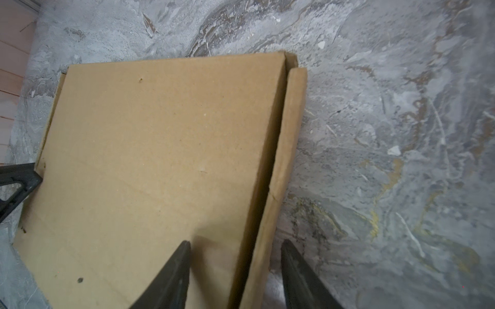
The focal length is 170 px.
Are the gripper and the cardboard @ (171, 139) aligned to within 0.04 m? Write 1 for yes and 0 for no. 0
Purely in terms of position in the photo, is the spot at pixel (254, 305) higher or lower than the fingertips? lower
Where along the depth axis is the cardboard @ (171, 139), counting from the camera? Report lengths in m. 0.113 m
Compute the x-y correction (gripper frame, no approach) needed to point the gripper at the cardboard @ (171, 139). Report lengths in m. 0.040 m to the left, 0.042 m up
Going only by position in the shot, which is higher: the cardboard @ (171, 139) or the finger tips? the cardboard @ (171, 139)
